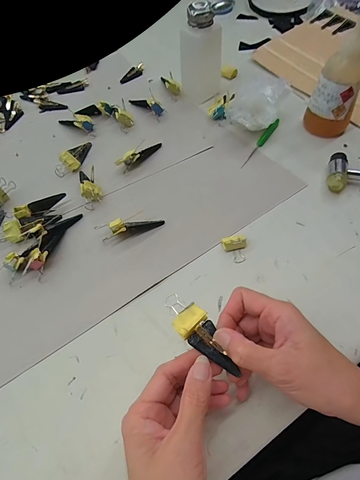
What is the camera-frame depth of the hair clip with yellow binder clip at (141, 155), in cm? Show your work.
Opposite edges: (123, 171), (162, 143)
Actual size across the view: about 7.1 cm
Apparent size = sqrt((162 - 123)^2 + (171 - 143)^2) = 48 px
Focal length: about 290 px
Distance from the camera = focal length * actual size / apparent size = 290 * 7.1 / 48 = 42.9 cm
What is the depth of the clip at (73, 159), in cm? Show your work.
Opposite edges: (56, 174), (91, 143)
Actual size across the view: about 7.2 cm
Apparent size = sqrt((91 - 56)^2 + (174 - 143)^2) = 47 px
Distance from the camera = focal length * actual size / apparent size = 290 * 7.2 / 47 = 44.4 cm
